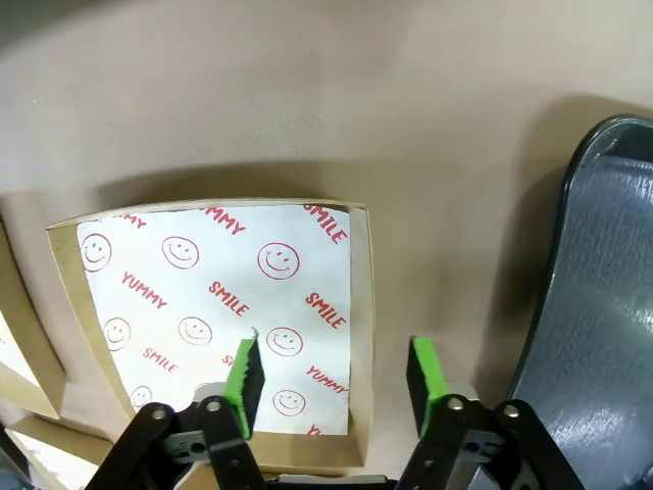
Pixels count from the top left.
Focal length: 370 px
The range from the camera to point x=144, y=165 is 14.0 centimeters.
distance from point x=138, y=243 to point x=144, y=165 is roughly 3.5 centimeters
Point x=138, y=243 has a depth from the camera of 15.0 centimeters.
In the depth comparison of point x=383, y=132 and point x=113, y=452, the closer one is point x=113, y=452.
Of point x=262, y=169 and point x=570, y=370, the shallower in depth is point x=262, y=169.
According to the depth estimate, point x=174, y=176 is 14.2 centimeters from the camera.
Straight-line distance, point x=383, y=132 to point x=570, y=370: 16.4 centimeters.
